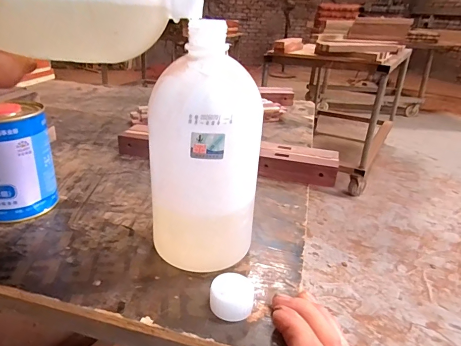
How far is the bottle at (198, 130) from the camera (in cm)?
29.4
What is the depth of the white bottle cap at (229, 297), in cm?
27.2
